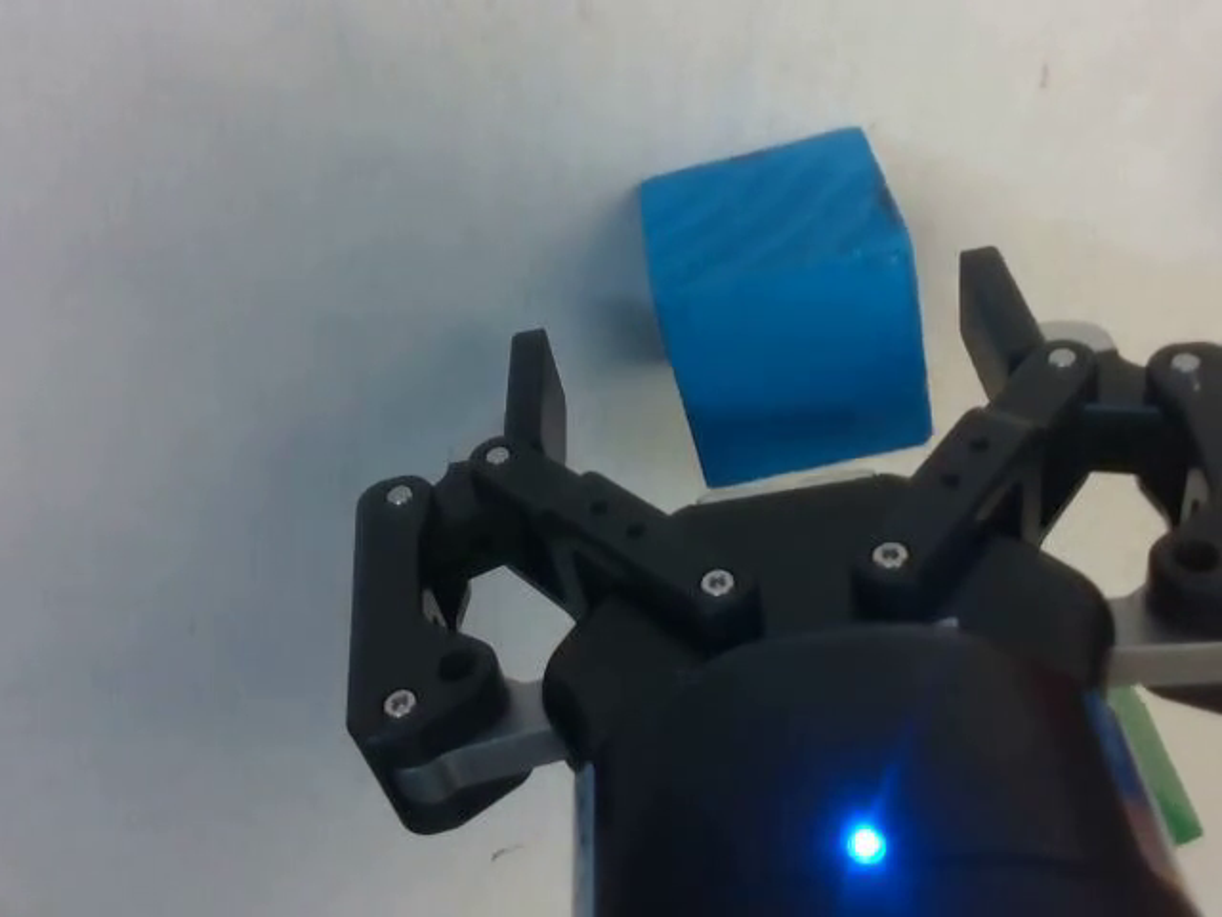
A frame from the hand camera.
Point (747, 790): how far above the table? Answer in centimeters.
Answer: 17.6 centimetres
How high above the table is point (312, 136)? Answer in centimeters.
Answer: 0.0 centimetres
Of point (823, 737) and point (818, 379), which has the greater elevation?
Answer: point (823, 737)
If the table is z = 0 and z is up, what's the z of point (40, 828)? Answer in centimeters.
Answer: 0.0 centimetres
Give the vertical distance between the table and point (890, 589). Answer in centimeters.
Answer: 14.9 centimetres
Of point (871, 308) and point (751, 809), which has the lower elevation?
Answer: point (871, 308)
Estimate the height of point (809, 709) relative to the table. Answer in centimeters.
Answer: 16.8 centimetres
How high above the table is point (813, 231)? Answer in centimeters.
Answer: 4.4 centimetres
